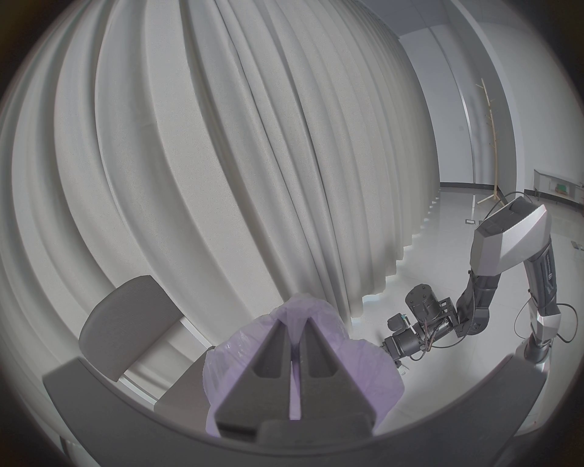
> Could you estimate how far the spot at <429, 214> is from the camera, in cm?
162.1 centimetres
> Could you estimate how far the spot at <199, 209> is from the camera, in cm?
36.9 centimetres
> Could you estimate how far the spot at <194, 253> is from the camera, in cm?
37.2 centimetres
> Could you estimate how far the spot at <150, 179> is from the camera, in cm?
27.5 centimetres
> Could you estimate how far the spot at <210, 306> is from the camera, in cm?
38.3 centimetres
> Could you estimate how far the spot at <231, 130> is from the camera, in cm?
39.0 centimetres
